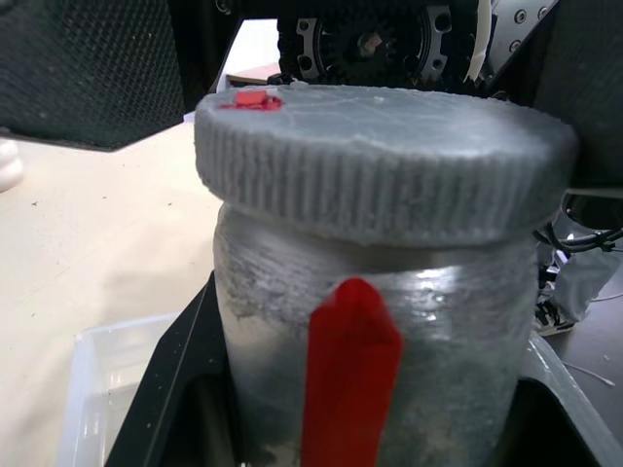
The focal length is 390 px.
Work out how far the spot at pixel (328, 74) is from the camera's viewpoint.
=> approx. 117 mm
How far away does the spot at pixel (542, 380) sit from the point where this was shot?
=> approx. 61 mm
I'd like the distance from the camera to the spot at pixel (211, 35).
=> approx. 90 mm
